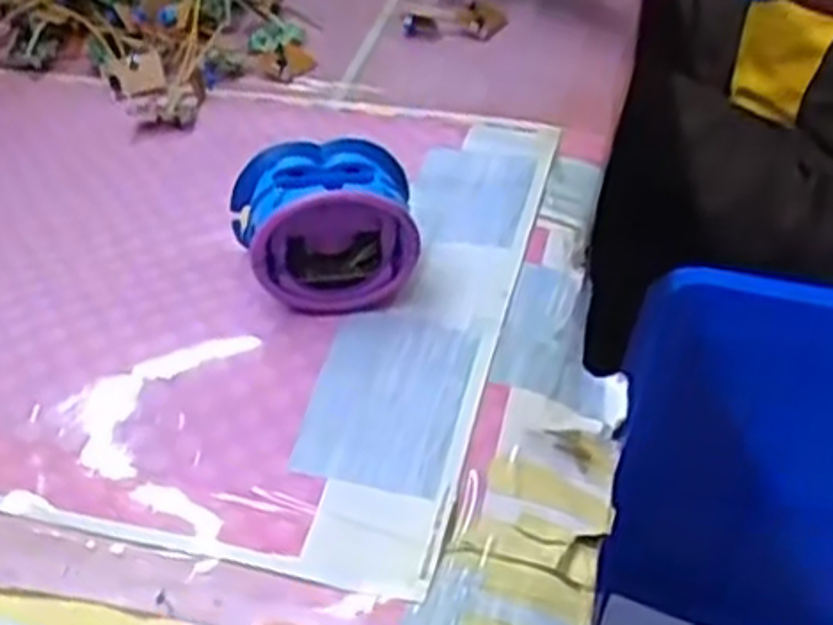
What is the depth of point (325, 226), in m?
0.524
